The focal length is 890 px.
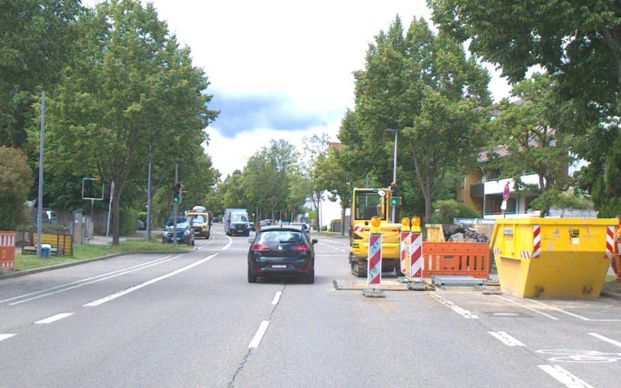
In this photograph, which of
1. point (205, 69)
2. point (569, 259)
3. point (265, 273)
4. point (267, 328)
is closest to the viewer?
point (267, 328)

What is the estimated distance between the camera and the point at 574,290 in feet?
63.0

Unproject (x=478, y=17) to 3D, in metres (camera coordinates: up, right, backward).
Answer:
(3.51, 3.50, -18.69)

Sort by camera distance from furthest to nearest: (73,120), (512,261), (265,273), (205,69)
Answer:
1. (205,69)
2. (73,120)
3. (265,273)
4. (512,261)

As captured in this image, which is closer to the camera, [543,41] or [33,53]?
[33,53]

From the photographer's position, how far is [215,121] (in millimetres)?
42034

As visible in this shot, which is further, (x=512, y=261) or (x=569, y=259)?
(x=512, y=261)

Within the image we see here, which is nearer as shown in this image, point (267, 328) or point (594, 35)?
point (267, 328)

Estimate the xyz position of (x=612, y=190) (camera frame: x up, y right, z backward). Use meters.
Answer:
(0.11, 10.43, -30.79)

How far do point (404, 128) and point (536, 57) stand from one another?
2616 cm

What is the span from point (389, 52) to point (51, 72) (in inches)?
1226

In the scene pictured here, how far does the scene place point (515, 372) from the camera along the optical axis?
934 cm

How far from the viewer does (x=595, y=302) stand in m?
18.1

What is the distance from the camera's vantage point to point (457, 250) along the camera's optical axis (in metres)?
23.6

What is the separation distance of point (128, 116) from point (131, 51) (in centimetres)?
363

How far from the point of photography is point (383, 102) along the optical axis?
49409 mm

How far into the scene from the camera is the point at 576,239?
18526 mm

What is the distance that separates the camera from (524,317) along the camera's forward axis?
15045 mm

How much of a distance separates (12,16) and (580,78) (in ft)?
45.9

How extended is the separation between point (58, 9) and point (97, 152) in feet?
65.6

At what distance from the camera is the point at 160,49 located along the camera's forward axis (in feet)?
140

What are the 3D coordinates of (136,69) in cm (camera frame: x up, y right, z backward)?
(575, -842, -4335)

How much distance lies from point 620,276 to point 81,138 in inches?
989
